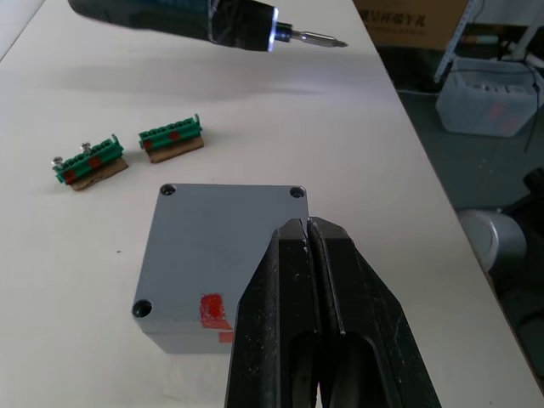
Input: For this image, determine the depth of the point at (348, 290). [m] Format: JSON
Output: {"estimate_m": 0.064}
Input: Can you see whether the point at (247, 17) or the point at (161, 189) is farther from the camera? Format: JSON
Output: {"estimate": "point at (247, 17)"}
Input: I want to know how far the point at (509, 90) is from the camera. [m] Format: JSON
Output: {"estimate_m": 1.155}
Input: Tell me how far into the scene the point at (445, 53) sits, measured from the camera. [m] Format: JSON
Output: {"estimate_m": 1.301}
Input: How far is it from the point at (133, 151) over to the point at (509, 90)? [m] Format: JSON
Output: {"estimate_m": 1.338}
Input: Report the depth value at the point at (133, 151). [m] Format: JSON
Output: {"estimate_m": 0.268}
